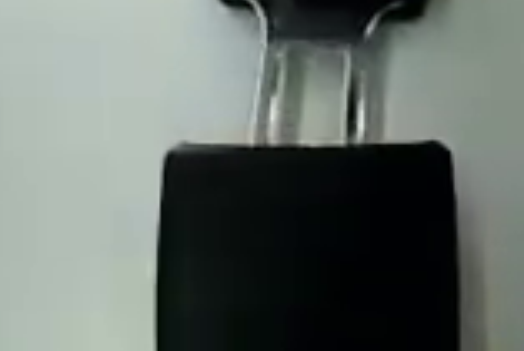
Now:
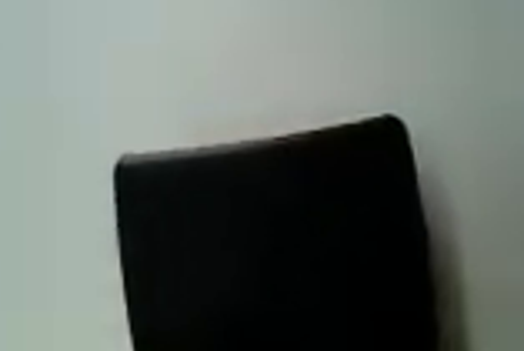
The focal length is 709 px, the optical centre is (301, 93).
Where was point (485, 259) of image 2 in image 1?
[25, 181]
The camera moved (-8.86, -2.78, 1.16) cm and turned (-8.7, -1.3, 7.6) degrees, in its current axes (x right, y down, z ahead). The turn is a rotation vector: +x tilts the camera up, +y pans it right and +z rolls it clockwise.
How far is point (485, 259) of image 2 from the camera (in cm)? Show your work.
In image 1: (25, 181)
Lens distortion: too large to triangulate
Estimated depth: about 13.1 cm
